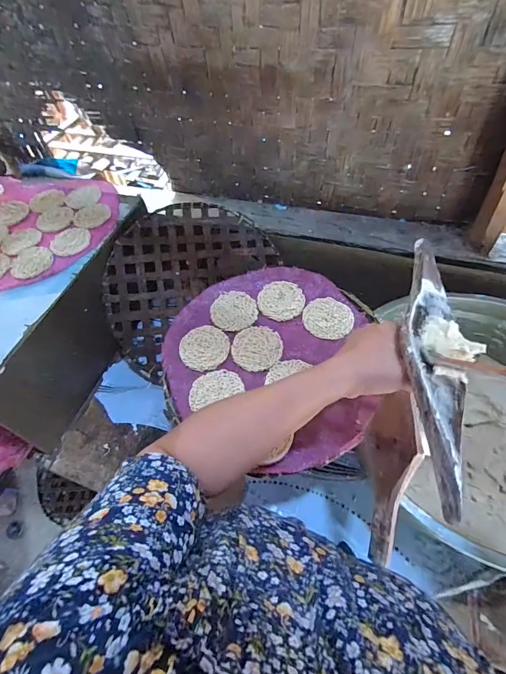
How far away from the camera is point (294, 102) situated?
0.709m

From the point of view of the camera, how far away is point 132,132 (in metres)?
0.888

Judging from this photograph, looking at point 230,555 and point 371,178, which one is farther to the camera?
point 371,178

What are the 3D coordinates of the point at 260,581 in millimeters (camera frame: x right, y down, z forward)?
(4, 173, 269)

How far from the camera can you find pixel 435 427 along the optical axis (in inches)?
11.17

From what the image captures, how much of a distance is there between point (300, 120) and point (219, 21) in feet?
0.778

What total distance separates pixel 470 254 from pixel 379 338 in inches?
23.47

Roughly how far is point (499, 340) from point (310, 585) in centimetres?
59.7

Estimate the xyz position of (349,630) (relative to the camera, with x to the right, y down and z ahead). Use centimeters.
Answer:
(6.4, 19.6, 25.9)

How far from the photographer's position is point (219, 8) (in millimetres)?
594

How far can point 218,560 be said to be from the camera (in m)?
0.263

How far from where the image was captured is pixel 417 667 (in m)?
0.251

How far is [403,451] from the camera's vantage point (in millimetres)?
376

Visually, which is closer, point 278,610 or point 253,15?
point 278,610

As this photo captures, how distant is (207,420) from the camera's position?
0.359 meters

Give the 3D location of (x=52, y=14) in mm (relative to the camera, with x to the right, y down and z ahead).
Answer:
(-439, -710, 702)

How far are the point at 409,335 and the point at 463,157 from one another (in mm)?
614

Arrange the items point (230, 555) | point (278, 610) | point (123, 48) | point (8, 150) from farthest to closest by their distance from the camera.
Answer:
point (8, 150), point (123, 48), point (230, 555), point (278, 610)

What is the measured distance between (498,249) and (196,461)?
0.798 m

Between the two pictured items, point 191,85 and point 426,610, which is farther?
point 191,85

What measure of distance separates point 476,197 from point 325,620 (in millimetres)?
863

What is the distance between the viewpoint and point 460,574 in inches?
22.63

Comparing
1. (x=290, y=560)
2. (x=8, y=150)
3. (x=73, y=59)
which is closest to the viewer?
(x=290, y=560)
